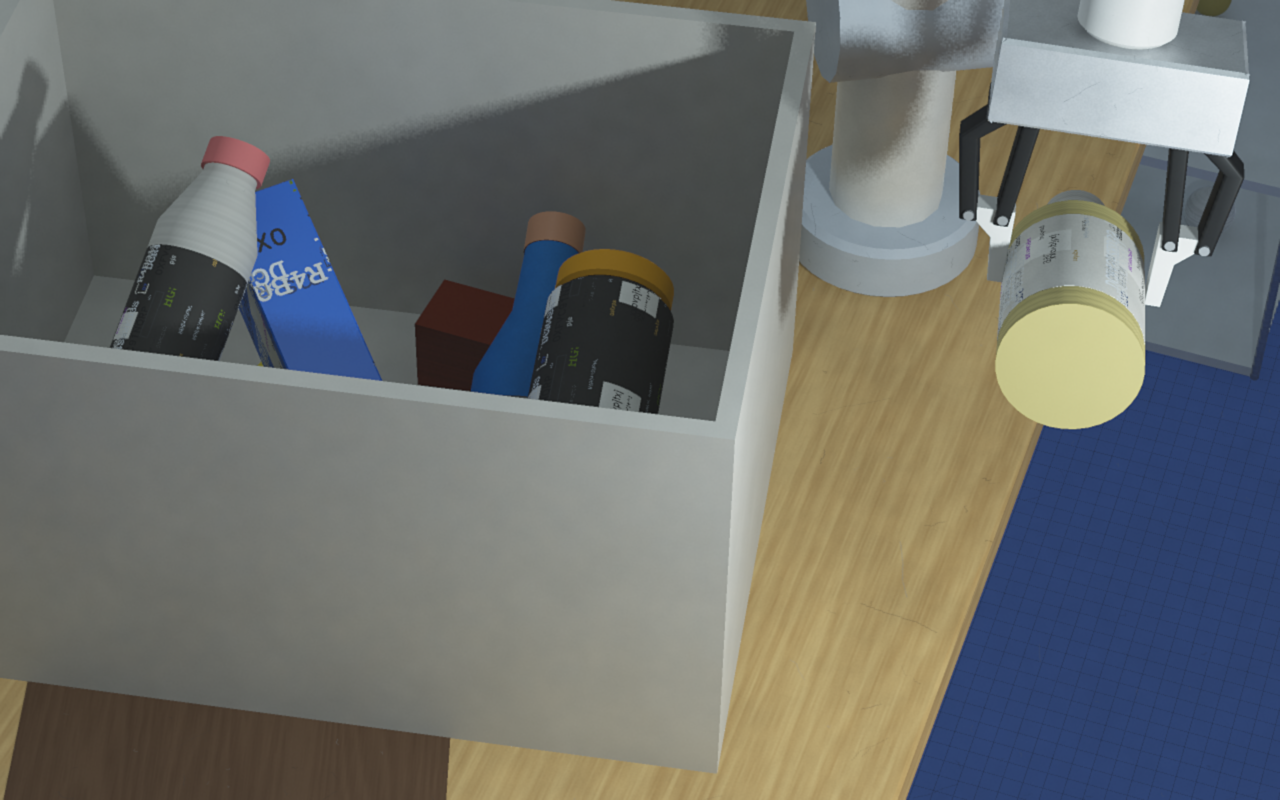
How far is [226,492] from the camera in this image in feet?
4.272

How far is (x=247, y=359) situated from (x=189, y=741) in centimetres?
26.5

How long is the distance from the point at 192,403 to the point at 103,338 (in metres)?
0.340

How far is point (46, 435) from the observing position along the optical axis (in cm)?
129.5

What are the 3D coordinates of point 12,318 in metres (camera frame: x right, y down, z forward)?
(-0.321, -0.042, 1.496)

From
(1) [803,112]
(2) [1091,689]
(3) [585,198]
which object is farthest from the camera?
(2) [1091,689]

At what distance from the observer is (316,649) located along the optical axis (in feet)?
4.482

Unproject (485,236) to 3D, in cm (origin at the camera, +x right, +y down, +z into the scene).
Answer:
(-8.2, -8.7, 156.3)

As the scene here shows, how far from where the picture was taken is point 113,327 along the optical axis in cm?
159.7

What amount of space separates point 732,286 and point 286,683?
0.339 metres

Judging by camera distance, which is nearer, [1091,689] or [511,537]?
[511,537]

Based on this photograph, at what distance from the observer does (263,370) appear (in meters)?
1.257

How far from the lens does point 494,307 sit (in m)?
1.541

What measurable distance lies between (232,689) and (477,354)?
0.236 meters

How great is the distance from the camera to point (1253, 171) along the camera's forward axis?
2.759m

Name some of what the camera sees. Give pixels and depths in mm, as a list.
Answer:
- block [457,334]: 1525 mm

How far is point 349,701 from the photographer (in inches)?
54.65
